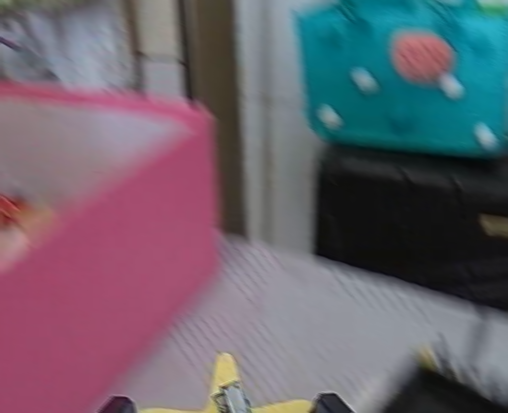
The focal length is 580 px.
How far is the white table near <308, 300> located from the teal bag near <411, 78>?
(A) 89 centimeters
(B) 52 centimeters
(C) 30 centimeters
B

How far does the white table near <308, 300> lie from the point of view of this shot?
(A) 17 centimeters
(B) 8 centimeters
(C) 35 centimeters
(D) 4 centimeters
C

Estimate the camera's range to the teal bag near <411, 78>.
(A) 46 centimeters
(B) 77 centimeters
B

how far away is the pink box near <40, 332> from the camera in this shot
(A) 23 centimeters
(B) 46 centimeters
A

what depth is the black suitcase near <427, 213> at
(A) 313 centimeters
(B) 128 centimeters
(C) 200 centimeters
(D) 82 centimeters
D

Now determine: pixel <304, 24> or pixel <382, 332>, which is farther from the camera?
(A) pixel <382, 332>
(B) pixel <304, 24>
B

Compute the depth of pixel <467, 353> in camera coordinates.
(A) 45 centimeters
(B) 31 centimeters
B

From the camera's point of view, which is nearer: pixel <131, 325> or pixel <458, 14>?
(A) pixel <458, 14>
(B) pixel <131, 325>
B

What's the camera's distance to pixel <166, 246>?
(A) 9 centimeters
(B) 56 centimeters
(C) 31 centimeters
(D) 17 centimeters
C

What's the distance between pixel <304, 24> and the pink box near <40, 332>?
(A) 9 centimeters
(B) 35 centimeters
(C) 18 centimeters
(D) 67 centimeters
D

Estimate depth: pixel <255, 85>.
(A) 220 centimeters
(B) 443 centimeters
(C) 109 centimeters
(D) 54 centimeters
C

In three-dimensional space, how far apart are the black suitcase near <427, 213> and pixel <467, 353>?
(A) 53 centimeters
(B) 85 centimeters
A

